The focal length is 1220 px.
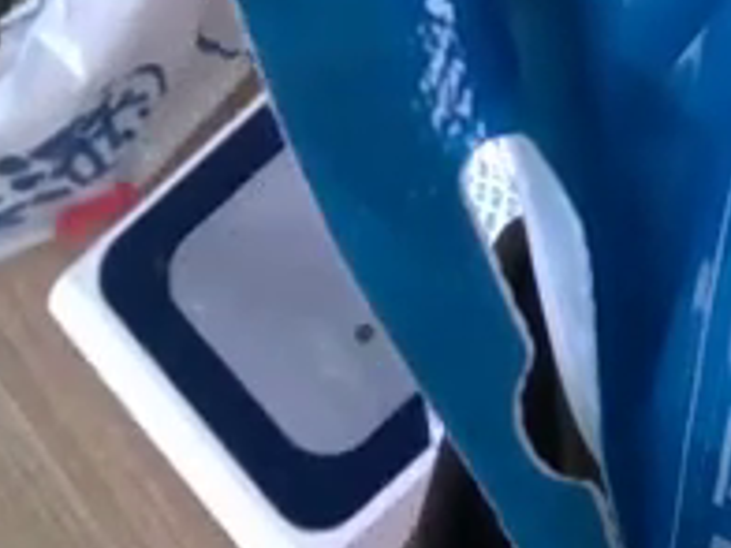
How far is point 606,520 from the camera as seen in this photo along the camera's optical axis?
64mm

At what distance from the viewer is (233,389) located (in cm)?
26.9

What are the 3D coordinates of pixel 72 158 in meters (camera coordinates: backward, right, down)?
(-0.307, -0.070, -0.028)

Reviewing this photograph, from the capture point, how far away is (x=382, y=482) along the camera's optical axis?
25.5 cm

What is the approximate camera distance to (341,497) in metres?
0.256

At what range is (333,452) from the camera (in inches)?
10.24

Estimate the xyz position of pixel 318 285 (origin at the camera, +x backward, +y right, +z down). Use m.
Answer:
(-0.273, -0.009, 0.003)

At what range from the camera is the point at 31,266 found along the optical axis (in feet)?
1.148

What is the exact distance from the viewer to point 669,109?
6.4 cm

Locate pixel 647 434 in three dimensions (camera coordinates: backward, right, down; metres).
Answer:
(-0.064, 0.015, 0.009)

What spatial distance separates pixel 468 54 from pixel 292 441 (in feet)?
0.688

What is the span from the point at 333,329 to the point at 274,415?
0.023 metres

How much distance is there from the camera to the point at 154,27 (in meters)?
0.282

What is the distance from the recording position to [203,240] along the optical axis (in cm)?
28.2
